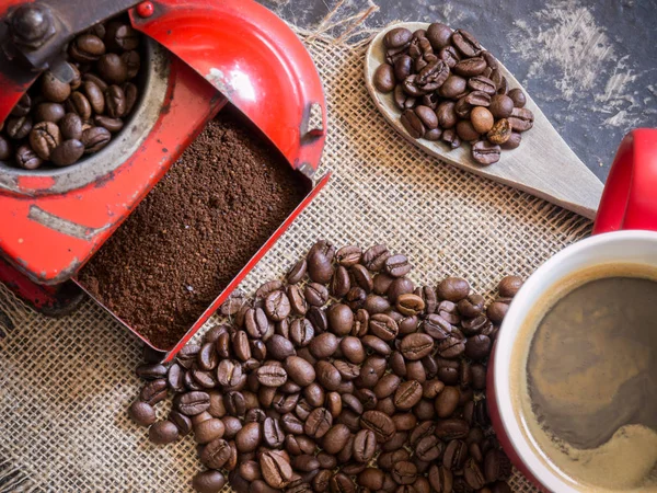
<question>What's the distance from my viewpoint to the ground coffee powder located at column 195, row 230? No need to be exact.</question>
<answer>I'd say 381 millimeters.</answer>
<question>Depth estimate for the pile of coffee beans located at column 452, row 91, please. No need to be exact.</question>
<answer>Roughly 392 millimeters.</answer>
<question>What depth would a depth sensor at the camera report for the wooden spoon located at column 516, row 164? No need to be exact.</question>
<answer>It's roughly 401 millimeters from the lens.</answer>
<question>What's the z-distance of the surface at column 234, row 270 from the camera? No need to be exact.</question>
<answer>Around 381 millimeters.</answer>
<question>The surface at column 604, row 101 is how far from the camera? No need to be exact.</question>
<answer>426 millimeters.</answer>
